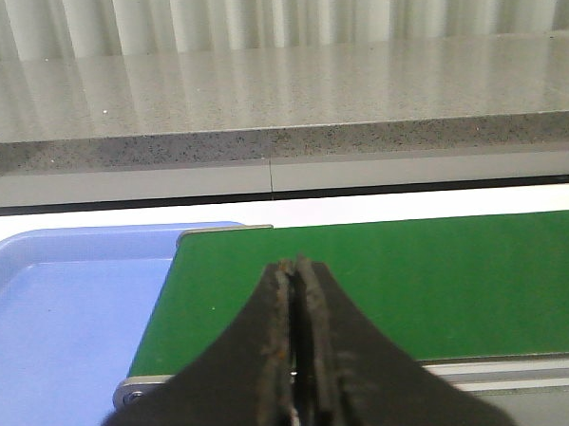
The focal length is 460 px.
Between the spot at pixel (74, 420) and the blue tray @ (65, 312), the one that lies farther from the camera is the blue tray @ (65, 312).
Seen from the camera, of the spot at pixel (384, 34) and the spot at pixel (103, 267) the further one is the spot at pixel (384, 34).
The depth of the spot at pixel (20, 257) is 18.4 inches.
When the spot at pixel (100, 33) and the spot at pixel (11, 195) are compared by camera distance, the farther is the spot at pixel (100, 33).
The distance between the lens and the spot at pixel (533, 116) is 20.4 inches.
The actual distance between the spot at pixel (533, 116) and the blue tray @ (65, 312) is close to 20.4 inches.
